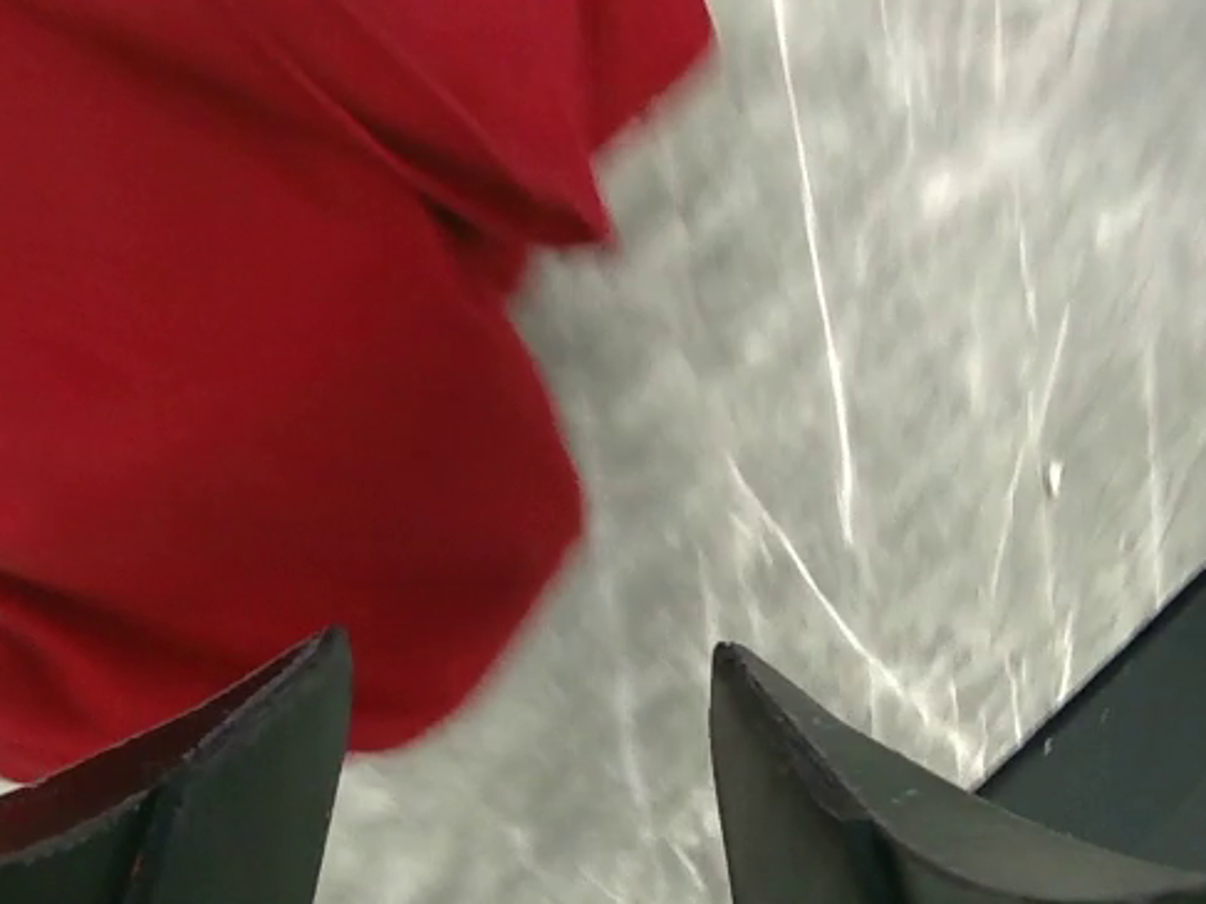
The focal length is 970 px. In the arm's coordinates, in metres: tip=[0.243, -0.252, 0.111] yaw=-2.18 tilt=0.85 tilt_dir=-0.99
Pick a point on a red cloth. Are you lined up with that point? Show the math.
Red cloth: pixel (159, 231)
Spot straight below the gripper: (423, 595)
Error right in the picture ≈ -0.051 m
Error up in the picture ≈ 0.068 m
Picture right, in the arm's axes = (cos(yaw), sin(yaw)) = (cos(-2.18), sin(-2.18)) = (-0.572, -0.820)
Picture up, in the arm's axes = (-sin(yaw), cos(yaw)) = (0.820, -0.572)
Move = error right × picture right + error up × picture up = -0.051 × (-0.572, -0.820) + 0.068 × (0.820, -0.572) = (0.085, 0.003) m
Target = tip + move = (0.243, -0.252) + (0.085, 0.003) = (0.328, -0.249) m
Distance to move = √(0.085² + 0.003²) = 0.085 m
Lined up (within 0.02 m)? 0.085 ≥ 0.02, so no
